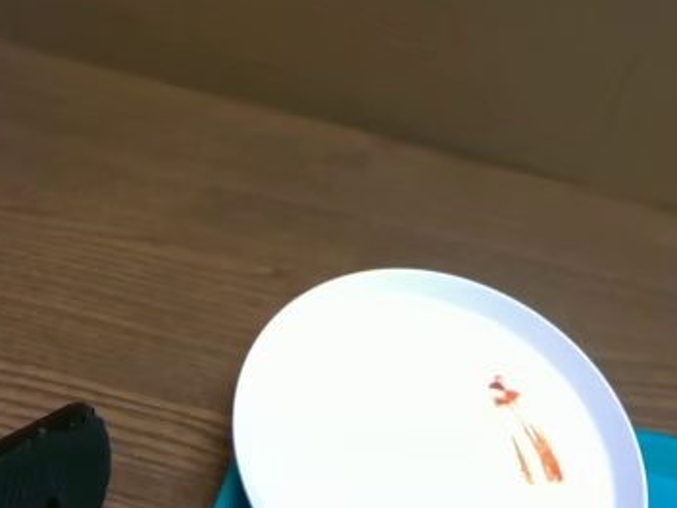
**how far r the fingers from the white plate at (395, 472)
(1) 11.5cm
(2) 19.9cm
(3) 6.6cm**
(2) 19.9cm

